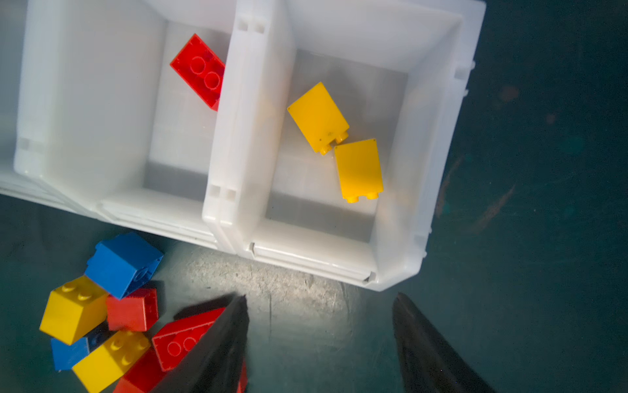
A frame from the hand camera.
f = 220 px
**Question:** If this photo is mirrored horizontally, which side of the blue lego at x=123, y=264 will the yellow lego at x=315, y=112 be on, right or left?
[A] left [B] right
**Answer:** [A]

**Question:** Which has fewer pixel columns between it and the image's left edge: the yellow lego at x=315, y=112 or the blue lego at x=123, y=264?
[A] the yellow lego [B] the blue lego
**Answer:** [B]

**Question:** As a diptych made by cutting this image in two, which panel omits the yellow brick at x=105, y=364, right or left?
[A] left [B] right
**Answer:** [B]

